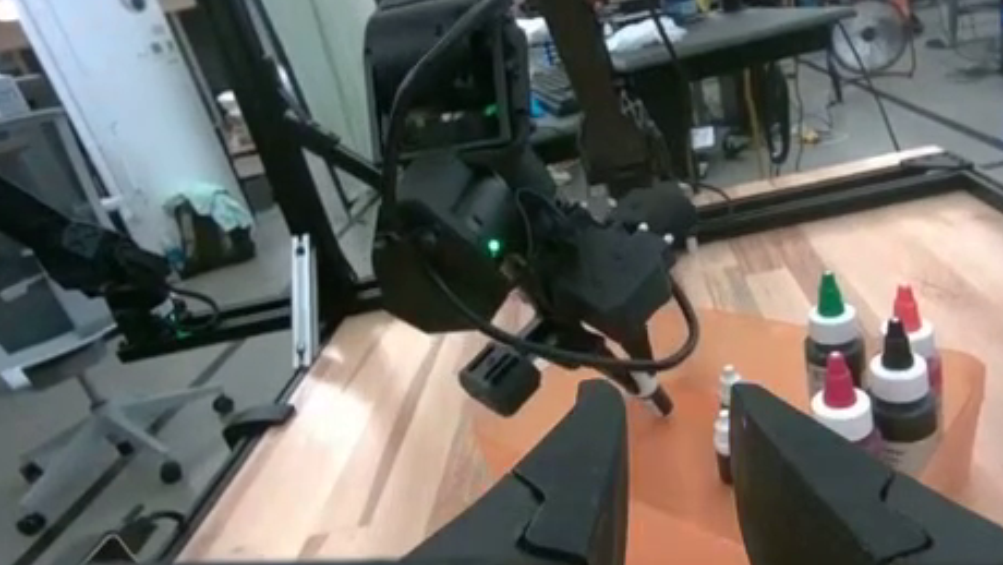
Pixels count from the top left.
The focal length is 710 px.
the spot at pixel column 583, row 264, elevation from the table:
15.5 cm.
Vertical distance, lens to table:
29.8 cm.
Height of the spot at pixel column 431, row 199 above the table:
22.5 cm.
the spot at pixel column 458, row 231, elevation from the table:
20.9 cm.
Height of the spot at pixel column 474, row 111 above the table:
25.1 cm.
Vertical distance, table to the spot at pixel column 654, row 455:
0.0 cm.
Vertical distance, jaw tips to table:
23.6 cm.
